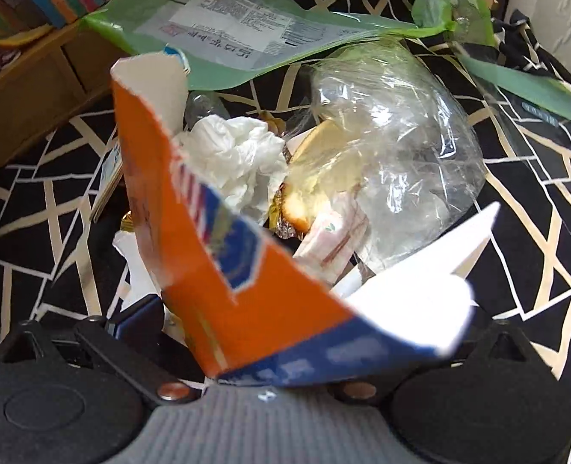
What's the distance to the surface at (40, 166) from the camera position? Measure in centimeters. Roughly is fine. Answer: 22 cm.
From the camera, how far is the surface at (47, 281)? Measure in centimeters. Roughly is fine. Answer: 17 cm.
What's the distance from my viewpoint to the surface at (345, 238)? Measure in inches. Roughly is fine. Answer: 6 in.
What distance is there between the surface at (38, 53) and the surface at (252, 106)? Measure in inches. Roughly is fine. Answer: 8 in.
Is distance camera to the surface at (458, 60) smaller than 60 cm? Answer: Yes.
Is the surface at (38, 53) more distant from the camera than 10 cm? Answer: Yes.
